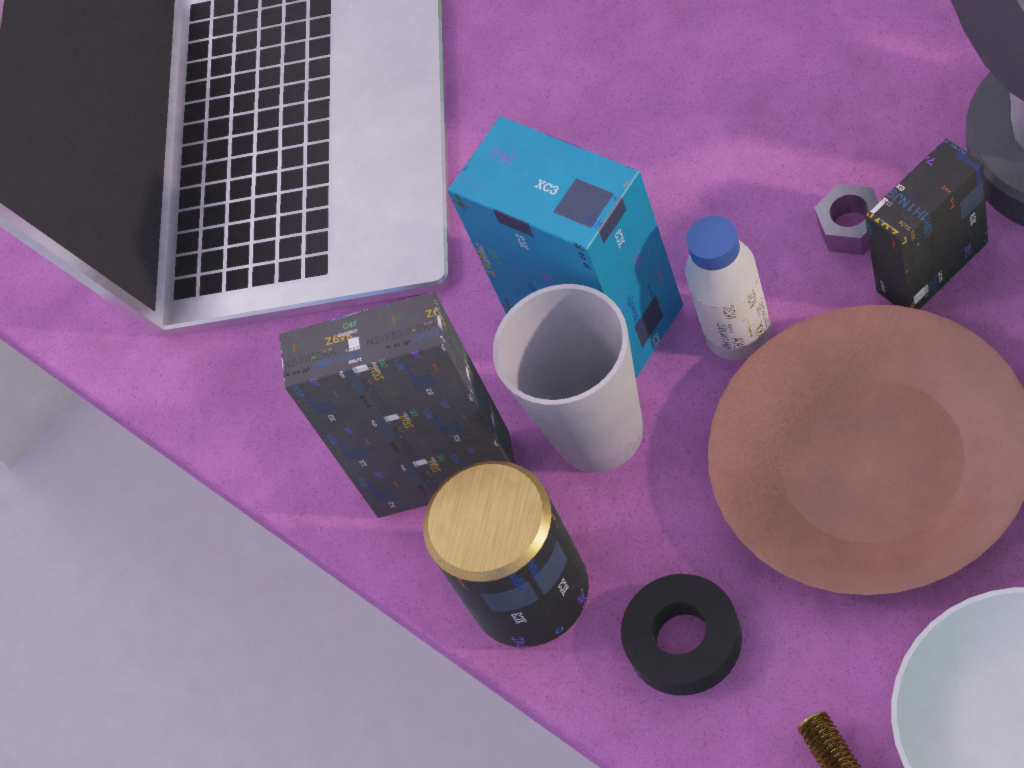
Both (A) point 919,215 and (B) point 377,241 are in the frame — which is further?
(B) point 377,241

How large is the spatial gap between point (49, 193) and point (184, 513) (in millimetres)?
1123

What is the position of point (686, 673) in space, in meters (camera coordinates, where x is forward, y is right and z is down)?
(1.107, 0.100, 0.165)

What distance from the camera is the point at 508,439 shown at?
1.220 m

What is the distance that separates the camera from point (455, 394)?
3.650 feet

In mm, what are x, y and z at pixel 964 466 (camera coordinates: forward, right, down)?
(1142, 266, 49)

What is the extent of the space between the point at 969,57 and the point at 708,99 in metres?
0.174

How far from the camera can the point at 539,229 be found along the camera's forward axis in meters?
1.114

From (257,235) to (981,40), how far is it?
0.508 m

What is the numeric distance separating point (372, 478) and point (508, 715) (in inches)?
38.65

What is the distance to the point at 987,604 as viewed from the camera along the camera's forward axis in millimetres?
1078

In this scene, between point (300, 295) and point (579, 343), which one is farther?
point (300, 295)

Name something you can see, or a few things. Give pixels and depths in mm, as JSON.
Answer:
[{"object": "nut", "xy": [840, 206], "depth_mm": 1242}, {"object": "can", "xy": [506, 553], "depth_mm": 1068}]

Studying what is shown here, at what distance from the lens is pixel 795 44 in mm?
1325

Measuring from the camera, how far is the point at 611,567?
1.171 m

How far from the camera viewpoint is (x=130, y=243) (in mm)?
1318

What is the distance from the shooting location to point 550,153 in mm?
1138

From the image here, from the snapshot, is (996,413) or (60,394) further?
(60,394)
